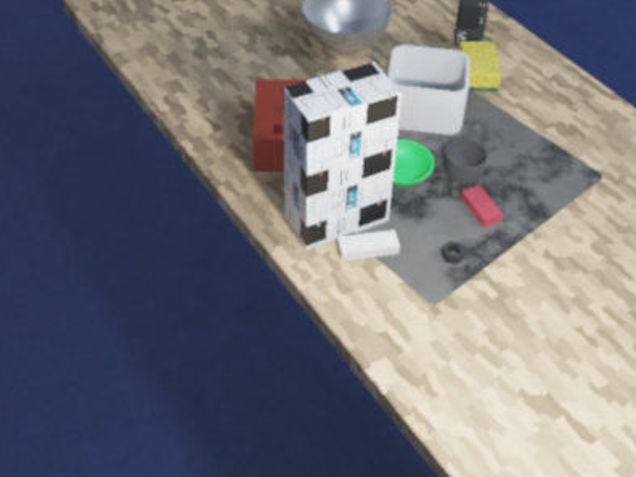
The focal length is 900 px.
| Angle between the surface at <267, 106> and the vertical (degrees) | 90° |
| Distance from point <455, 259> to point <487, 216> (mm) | 87 mm |
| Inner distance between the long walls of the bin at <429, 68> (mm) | 96 mm |
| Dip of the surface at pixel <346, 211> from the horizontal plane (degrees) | 90° |
